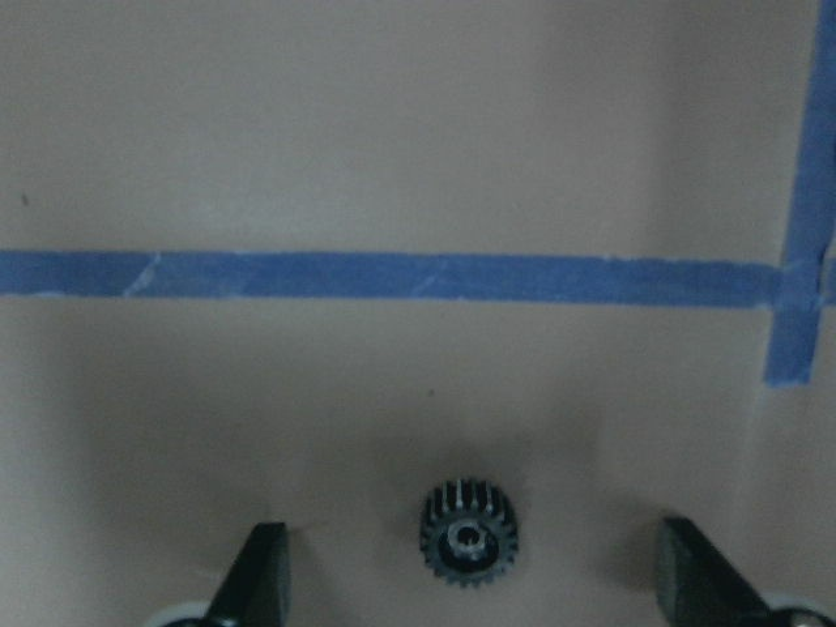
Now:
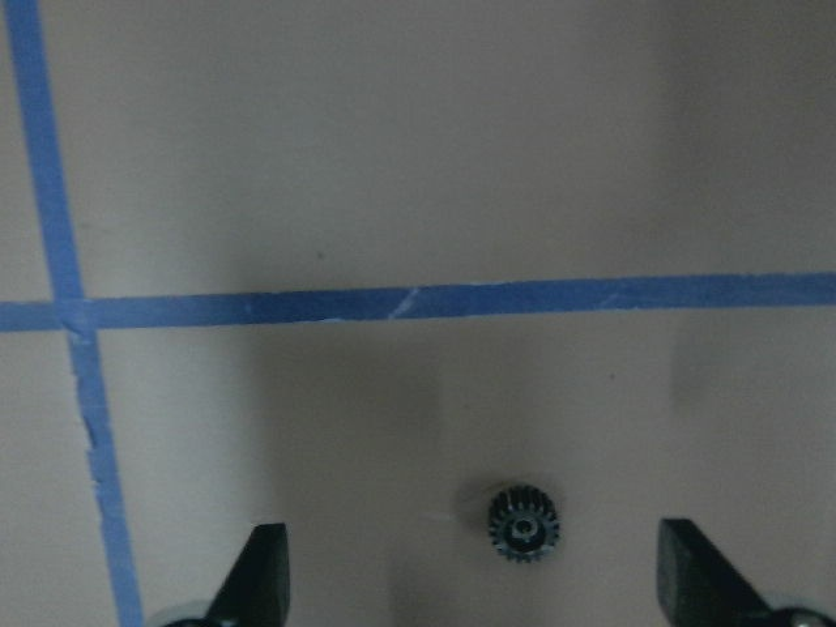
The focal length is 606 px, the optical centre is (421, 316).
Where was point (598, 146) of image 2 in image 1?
[406, 66]
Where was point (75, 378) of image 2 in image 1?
out of view
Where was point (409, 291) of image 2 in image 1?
[150, 258]
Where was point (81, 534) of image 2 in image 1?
out of view
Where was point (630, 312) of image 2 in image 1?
[453, 304]
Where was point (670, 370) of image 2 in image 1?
[509, 388]
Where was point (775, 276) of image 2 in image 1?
[650, 263]
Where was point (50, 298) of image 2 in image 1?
out of view
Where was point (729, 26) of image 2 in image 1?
out of view
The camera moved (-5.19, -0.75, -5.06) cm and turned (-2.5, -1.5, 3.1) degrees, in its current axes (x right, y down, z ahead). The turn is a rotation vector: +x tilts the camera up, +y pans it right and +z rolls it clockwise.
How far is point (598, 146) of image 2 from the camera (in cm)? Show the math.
Match in image 1: (406, 66)
Lens distortion: small
With the camera's turn undone = (406, 66) rotated by (2.5, 1.5, -3.1) degrees = (407, 35)
Disparity in x = 407 - 598 = -191 px
Pixels from centre = 407 - 421 = -14 px
Depth = (focal length · move right - pixels from centre · move ahead) / disparity = (606 · (-5.19) - (-14) · (-5.06)) / (-191) = (-3145.14 - 70.84) / (-191) = -3215.98 / (-191) = 16.8 cm
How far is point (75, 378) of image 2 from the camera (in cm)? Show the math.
Match in image 1: out of view, so can't triangulate
Depth ≈ 19.4 cm
